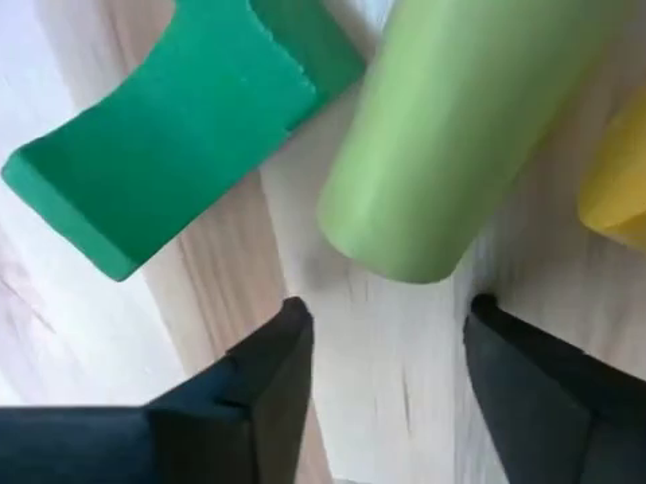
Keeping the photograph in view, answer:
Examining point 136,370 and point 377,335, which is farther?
point 136,370

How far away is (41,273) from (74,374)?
0.046 m

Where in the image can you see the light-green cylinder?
(458, 128)

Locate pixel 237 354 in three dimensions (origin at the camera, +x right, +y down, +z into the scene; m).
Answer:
(-0.014, 0.019, 0.075)

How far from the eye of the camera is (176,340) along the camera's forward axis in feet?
0.430

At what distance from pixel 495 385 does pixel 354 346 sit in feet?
0.131

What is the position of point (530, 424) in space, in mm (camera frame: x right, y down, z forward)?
(36, 31, 72)

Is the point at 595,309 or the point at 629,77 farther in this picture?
the point at 595,309

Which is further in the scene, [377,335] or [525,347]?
[377,335]

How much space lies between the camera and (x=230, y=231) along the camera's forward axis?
4.08 inches

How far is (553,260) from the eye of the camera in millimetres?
88

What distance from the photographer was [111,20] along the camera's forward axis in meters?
0.083

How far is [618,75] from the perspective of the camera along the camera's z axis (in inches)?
2.66

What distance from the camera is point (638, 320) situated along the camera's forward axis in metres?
0.091

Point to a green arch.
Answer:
(175, 128)

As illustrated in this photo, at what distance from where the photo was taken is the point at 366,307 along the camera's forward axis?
0.349 ft

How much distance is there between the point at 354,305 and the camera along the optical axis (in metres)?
0.107

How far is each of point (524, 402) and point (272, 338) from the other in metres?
0.046

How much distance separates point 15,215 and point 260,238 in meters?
0.068
